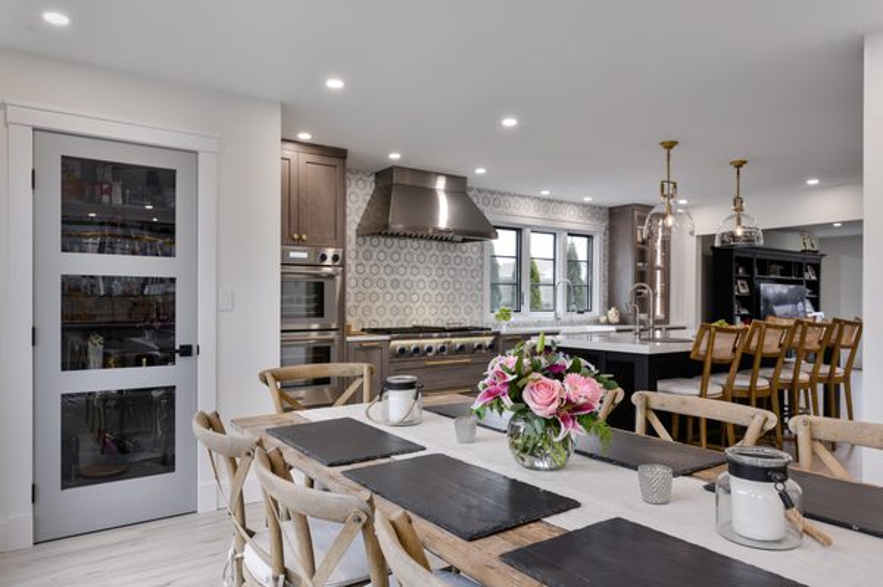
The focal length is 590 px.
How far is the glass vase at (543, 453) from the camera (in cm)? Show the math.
Endpoints: (507, 428), (573, 453)
Physical span ≈ 18.0 cm
Span in pixels = √((573 - 507)² + (453 - 428)²) = 71 px
Distance = focal length × physical span / span in pixels = 590 × 18.0 / 71 = 149.6 cm
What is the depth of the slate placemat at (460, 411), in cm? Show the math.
Endpoints: (425, 406), (506, 428)
Physical span ≈ 32.1 cm
Span in pixels = √((506 - 425)² + (428 - 406)²) = 84 px
Distance = focal length × physical span / span in pixels = 590 × 32.1 / 84 = 225.5 cm
